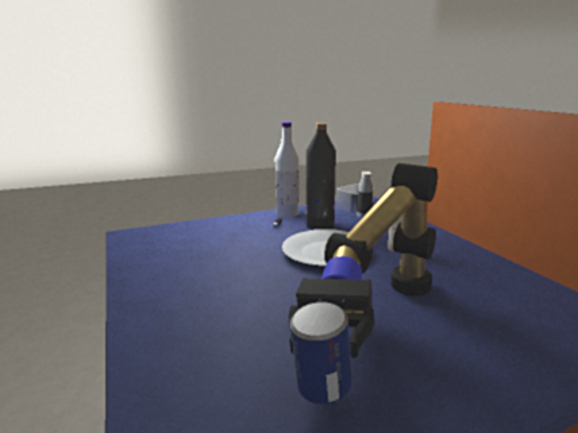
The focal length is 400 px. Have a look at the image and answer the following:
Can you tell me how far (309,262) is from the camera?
96.2cm

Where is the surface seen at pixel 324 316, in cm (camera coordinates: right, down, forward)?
(4.8, 12.8, 52.2)

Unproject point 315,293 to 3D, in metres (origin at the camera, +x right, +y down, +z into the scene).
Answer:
(0.043, 0.117, 0.619)

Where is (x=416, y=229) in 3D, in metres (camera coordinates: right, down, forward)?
(0.258, 0.028, 0.789)

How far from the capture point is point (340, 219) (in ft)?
4.247

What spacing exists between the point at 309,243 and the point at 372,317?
0.531 m

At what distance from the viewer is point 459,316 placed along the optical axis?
754 mm

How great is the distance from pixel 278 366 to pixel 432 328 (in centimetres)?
28.8

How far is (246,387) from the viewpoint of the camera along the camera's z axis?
0.610m

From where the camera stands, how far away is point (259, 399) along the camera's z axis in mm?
586

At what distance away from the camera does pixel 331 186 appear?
1169 millimetres

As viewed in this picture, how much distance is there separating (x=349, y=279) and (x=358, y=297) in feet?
0.158

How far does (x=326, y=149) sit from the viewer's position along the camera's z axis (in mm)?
1130

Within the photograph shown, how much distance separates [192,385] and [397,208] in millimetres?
448

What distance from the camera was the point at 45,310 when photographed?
2.451 metres

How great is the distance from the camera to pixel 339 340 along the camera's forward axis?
49.8 cm

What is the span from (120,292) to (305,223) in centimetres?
54.4
